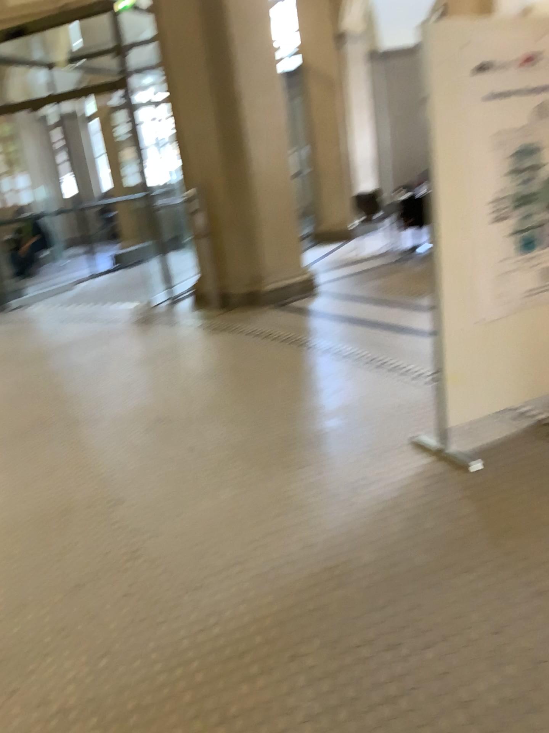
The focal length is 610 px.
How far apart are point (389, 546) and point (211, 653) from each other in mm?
799

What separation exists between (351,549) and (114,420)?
7.16ft

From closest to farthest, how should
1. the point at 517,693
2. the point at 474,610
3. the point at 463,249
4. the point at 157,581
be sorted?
the point at 517,693, the point at 474,610, the point at 157,581, the point at 463,249

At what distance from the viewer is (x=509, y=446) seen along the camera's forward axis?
3.03 m

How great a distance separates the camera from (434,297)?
2830 millimetres

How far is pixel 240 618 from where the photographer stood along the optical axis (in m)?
2.13

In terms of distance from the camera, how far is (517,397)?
3.19 metres

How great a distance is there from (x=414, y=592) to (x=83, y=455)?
7.29 ft

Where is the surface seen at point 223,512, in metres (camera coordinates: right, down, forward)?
(-0.24, 0.68, 2.80)

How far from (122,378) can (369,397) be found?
6.94 ft

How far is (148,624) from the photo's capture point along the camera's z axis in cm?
217

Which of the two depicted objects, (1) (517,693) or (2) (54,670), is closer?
(1) (517,693)

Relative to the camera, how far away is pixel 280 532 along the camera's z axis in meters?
2.58

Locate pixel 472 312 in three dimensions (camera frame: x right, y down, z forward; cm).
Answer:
(93, -25, 289)

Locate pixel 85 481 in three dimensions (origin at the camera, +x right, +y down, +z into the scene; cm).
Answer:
(-103, 63, 329)

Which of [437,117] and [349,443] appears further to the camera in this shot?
[349,443]

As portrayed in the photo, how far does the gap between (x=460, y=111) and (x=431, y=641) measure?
6.87ft

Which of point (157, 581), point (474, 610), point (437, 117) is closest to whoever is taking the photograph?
point (474, 610)

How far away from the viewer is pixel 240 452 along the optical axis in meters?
3.37

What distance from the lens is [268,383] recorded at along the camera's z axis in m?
4.34

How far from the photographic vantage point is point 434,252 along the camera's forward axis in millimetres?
2744

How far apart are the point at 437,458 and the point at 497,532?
0.66 m

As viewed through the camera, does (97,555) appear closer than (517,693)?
No
